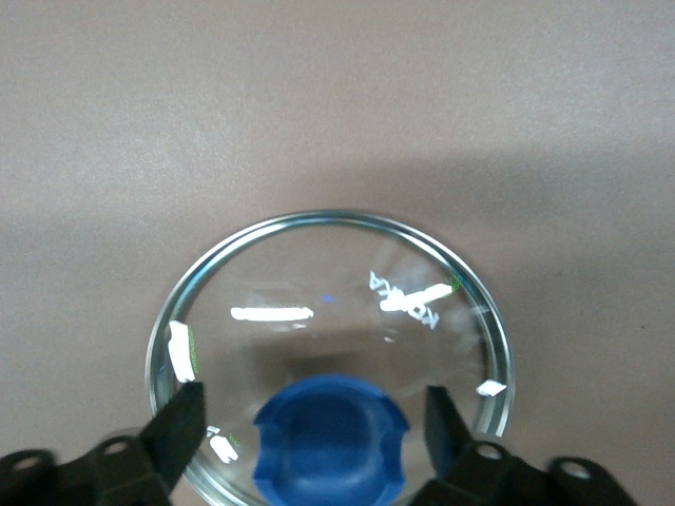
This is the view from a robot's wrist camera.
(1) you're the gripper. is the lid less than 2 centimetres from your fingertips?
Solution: No
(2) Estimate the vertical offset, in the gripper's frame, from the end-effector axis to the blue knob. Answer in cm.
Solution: Down by 0.4 centimetres
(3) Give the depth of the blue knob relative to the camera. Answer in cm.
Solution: 15.1 centimetres
